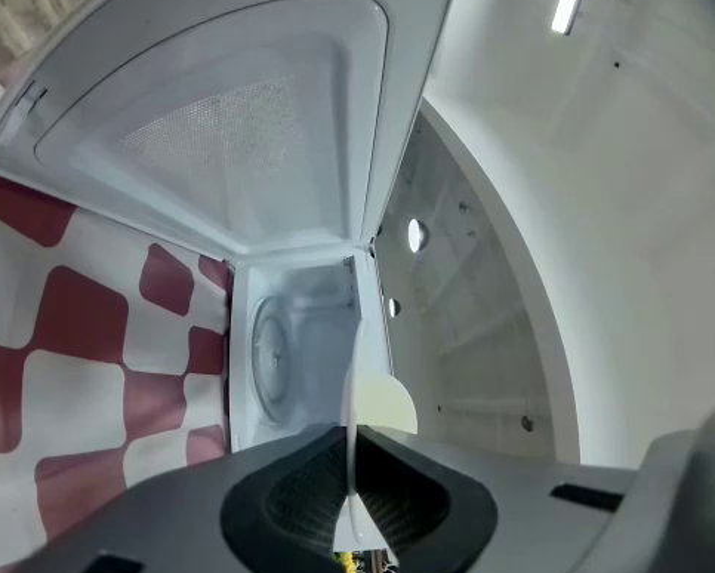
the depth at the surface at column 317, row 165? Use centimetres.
16.8

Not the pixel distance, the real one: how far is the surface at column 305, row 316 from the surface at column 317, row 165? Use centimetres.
46.9

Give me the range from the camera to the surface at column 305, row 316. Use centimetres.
58.8

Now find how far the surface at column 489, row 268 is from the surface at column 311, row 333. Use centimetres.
366.0

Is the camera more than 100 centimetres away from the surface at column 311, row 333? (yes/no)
No

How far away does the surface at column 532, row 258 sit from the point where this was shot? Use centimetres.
126.8

